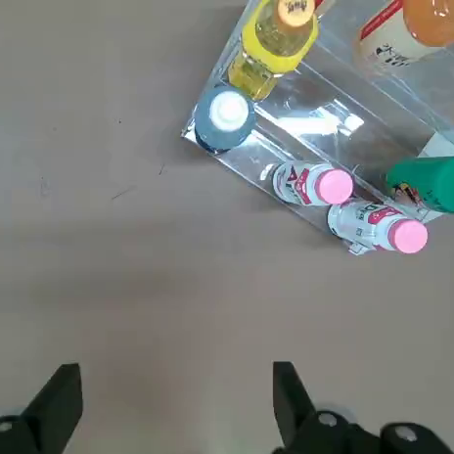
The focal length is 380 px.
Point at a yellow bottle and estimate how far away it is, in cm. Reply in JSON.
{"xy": [281, 31], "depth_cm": 30.6}
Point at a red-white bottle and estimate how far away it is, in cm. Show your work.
Pixel: (368, 224)
Opposite edges: (372, 248), (383, 206)
Apparent size = sqrt((383 - 372)^2 + (248 - 206)^2) = 43 px
Real size ≈ 5.7 cm
Distance from the camera = focal length * real size / apparent size = 380 * 5.7 / 43 = 50.4 cm
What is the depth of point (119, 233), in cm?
63.1
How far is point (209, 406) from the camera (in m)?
0.691
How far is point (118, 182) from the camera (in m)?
0.616
